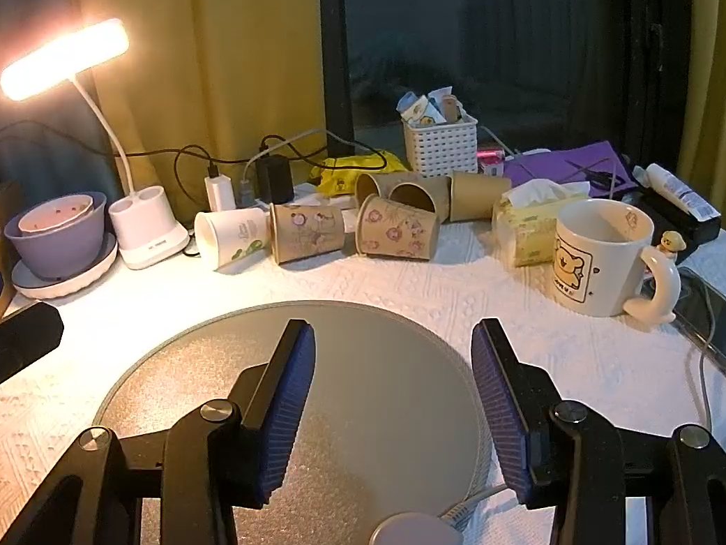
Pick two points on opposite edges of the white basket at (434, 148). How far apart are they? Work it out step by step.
True size ≈ 10.4 cm
Opposite edges: (406, 149), (476, 142)
Apparent size = sqrt((476 - 406)^2 + (149 - 142)^2) = 70 px
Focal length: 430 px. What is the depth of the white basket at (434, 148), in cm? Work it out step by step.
Depth = focal length * true size / apparent size = 430 * 10.4 / 70 = 63.9 cm
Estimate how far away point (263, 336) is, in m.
0.38
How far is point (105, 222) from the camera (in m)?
0.53
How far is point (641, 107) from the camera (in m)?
0.97
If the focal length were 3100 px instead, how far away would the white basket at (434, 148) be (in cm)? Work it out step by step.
Depth = focal length * true size / apparent size = 3100 * 10.4 / 70 = 460.6 cm
